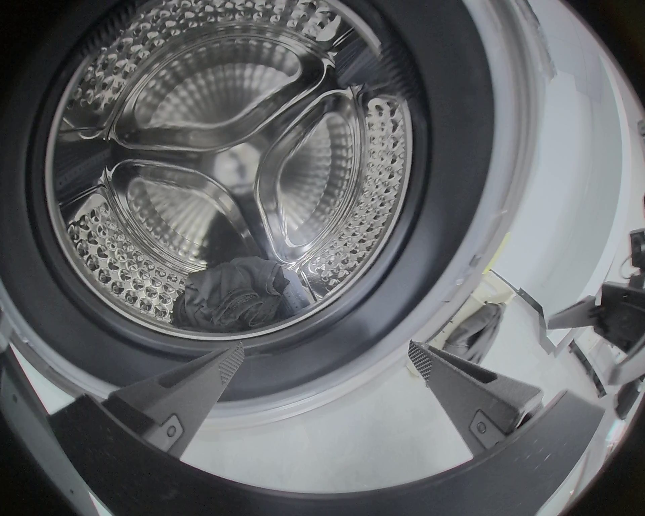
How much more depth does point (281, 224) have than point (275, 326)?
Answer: 17.3 cm
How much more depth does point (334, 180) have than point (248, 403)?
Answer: 23.7 cm
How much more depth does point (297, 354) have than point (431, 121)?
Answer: 8.3 cm
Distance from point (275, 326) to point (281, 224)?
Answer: 23.4 cm
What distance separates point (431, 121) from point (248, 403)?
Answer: 27.3 cm
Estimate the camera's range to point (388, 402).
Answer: 41.1 cm
